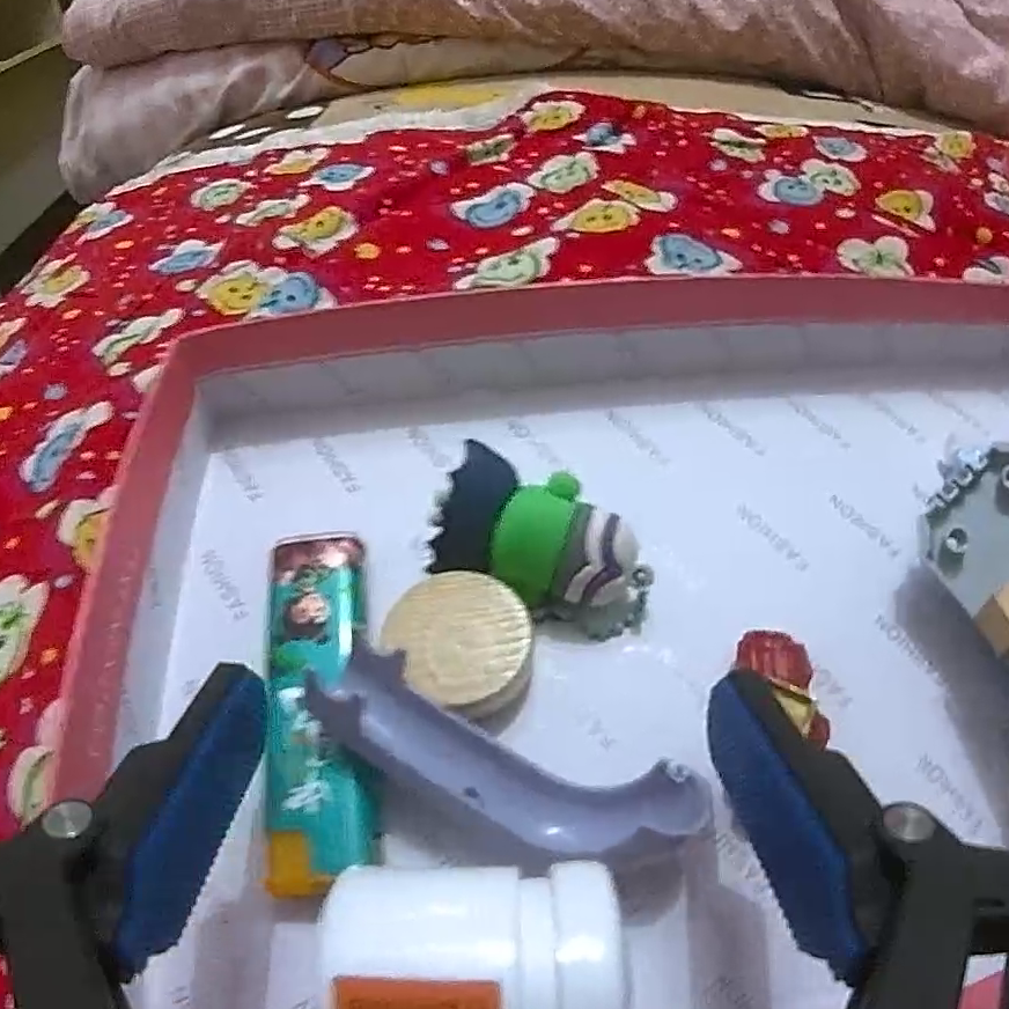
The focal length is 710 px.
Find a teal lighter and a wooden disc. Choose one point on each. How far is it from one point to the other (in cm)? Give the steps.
Teal lighter: pixel (323, 792), depth ≈ 12.4 cm
Wooden disc: pixel (464, 630), depth ≈ 14.1 cm
Difference in the image plane ≈ 3.9 cm
Depth difference = 14.1 - 12.4 = 1.7 cm
Total distance = √(difference in the image plane² + depth difference²) = √(3.9² + 1.7²) = 4.3 cm
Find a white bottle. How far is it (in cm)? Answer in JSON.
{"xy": [477, 985], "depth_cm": 7.8}
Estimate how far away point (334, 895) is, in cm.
9.1
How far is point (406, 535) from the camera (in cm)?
17.1
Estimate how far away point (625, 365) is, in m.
0.190
